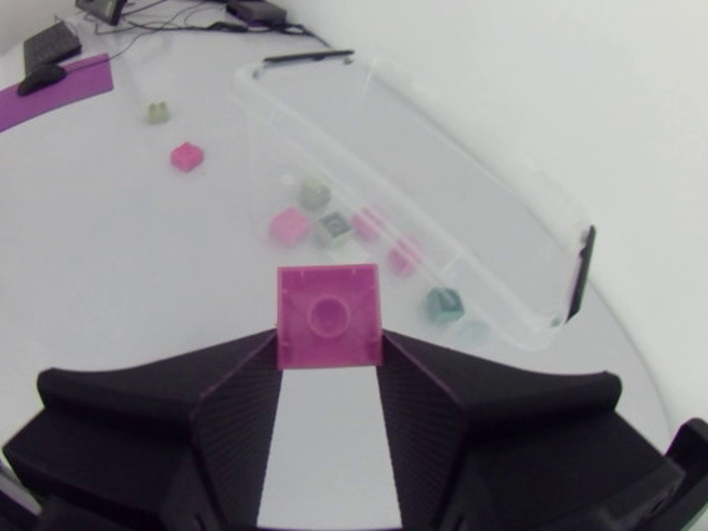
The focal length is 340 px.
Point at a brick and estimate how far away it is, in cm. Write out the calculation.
Pixel: (329, 313)
Opposite edges: (278, 316), (379, 316)
Apparent size = 379 - 278 = 101 px
Real size ~ 3.0 cm
Distance = focal length * real size / apparent size = 340 * 3.0 / 101 = 10.1 cm
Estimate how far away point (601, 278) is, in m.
0.450
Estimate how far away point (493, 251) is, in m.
0.320
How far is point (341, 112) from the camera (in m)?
0.348
